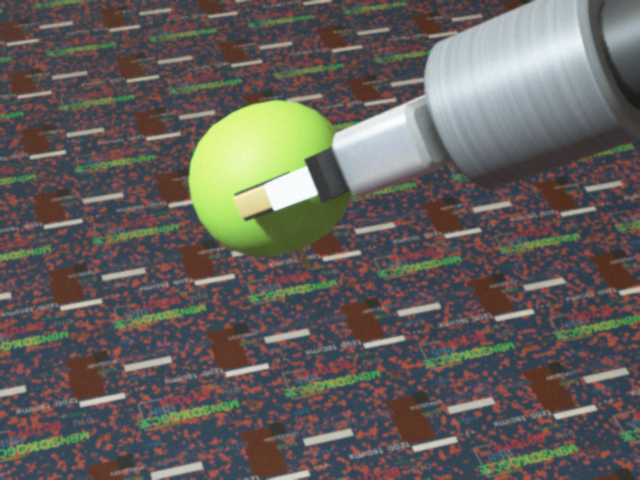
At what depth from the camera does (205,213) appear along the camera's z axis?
0.554m

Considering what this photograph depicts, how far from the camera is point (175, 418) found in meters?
1.844

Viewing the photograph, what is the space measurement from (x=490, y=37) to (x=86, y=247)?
174.9 cm

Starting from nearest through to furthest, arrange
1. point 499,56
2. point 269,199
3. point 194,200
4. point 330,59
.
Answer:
point 499,56 < point 269,199 < point 194,200 < point 330,59

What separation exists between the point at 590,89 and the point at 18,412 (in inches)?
60.49

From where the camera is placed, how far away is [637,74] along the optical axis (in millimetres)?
456

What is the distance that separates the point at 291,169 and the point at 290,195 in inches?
1.40

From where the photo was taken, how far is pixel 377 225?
221.4 centimetres

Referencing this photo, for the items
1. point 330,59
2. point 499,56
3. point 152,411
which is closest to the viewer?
point 499,56

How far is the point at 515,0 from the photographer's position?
9.478 ft

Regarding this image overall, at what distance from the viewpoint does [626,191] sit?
2.299 m

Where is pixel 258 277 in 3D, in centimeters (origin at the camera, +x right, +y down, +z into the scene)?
(-10.5, 6.4, 209.9)

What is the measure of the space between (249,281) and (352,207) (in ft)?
0.908

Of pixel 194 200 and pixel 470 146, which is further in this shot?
pixel 194 200

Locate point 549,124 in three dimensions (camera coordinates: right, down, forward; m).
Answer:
(0.088, -0.044, 0.468)

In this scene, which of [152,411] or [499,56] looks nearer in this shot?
[499,56]

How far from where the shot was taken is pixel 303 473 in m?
1.762

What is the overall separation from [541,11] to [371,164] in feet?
0.292

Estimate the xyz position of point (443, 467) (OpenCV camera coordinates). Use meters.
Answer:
(0.179, 0.329, 1.772)

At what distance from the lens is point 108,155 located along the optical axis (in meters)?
2.382

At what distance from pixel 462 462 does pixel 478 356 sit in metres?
0.225

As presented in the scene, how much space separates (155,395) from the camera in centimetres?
188.1

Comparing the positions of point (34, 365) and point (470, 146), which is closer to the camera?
point (470, 146)
